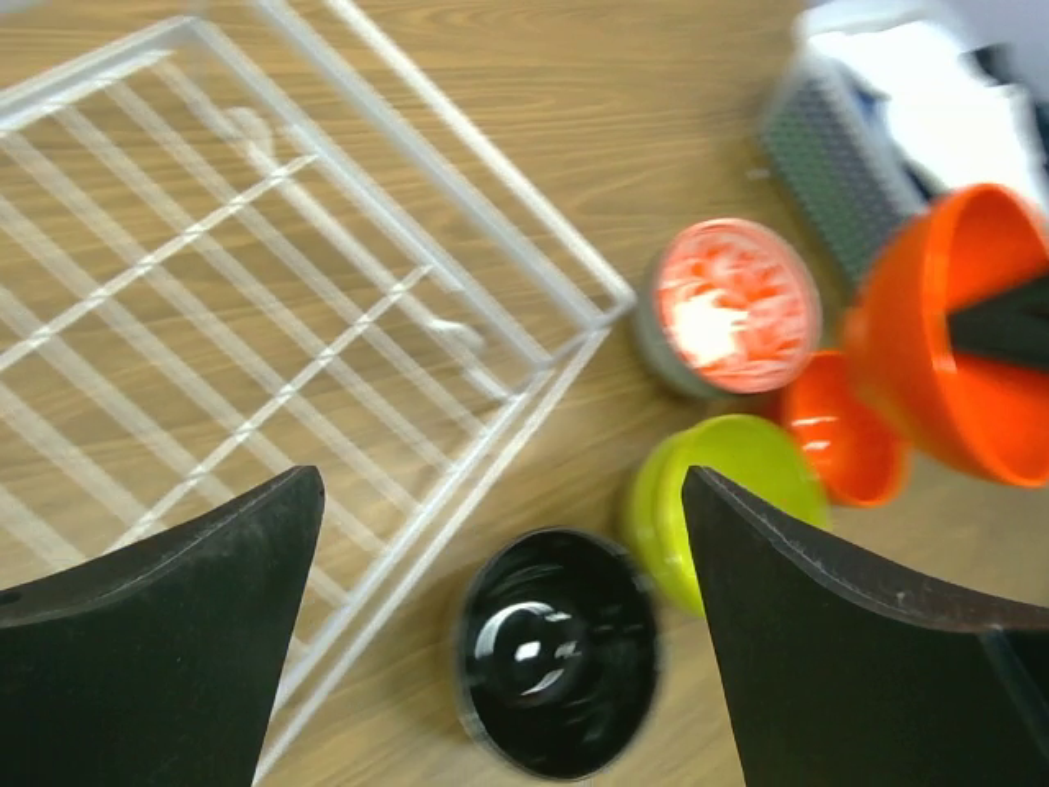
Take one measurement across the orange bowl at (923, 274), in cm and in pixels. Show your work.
Physical span: about 9.6 cm
Opposite edges: (946, 197), (946, 463)
Span in pixels = 463 - 197 = 266 px
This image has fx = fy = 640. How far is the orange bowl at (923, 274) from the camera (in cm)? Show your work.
Depth = focal length * physical span / span in pixels = 640 * 9.6 / 266 = 23.1 cm
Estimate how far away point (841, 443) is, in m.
0.472
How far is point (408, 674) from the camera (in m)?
0.323
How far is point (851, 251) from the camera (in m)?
0.548
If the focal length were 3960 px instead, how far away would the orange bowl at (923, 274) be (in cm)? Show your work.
Depth = focal length * physical span / span in pixels = 3960 * 9.6 / 266 = 142.9 cm
